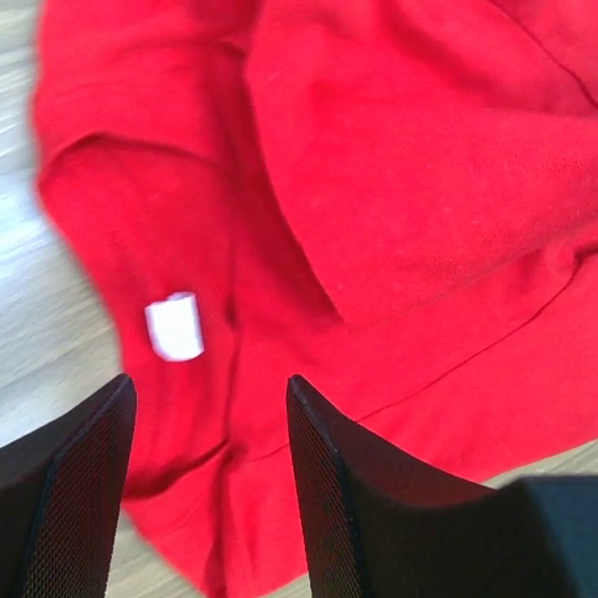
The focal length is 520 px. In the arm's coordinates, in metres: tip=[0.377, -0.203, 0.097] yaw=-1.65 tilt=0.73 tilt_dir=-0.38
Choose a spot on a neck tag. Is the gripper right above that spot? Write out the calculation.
Neck tag: at (175, 327)
Spot straight below the gripper: (175, 341)
Offset right in the picture ≈ 0.000 m
Offset up in the picture ≈ 0.005 m
Picture right, in the arm's axes = (cos(yaw), sin(yaw)) = (cos(-1.65), sin(-1.65)) = (-0.079, -0.997)
Picture up, in the arm's axes = (-sin(yaw), cos(yaw)) = (0.997, -0.079)
Move = offset right × picture right + offset up × picture up = 0.000 × (-0.079, -0.997) + 0.005 × (0.997, -0.079) = (0.005, 0.000) m
Goal = tip + move = (0.377, -0.203) + (0.005, 0.000) = (0.382, -0.203) m
Distance to move = √(0.005² + 0.000²) = 0.005 m
Lined up (within 0.02 m)? 0.005 < 0.02, so yes
